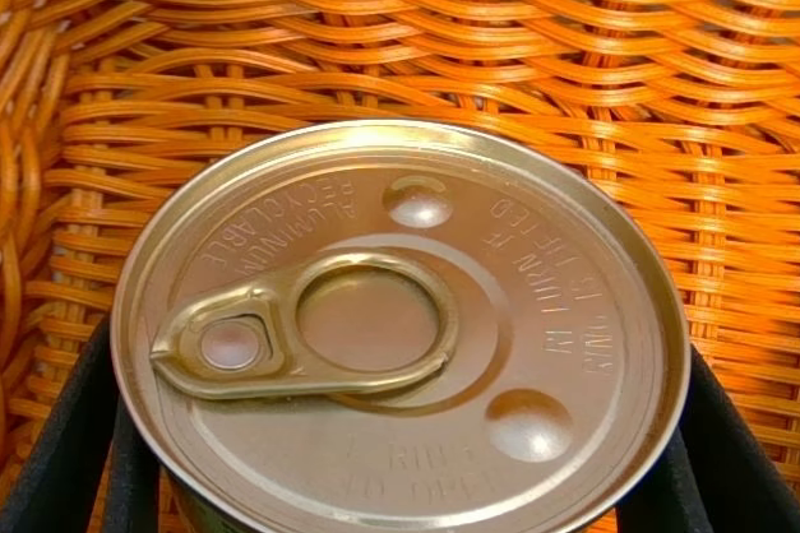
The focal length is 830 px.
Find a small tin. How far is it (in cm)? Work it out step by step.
Position in the image: (401, 327)
Endpoints: (178, 191), (582, 530)
Size in the image = sqrt((582 - 178)^2 + (530 - 191)^2) = 527 px
Real size ≈ 6.9 cm
Depth = focal length * real size / size in the image = 830 * 6.9 / 527 = 10.9 cm
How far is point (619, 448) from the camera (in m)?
0.097
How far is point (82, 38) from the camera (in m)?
0.155
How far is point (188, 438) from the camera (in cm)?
10.1
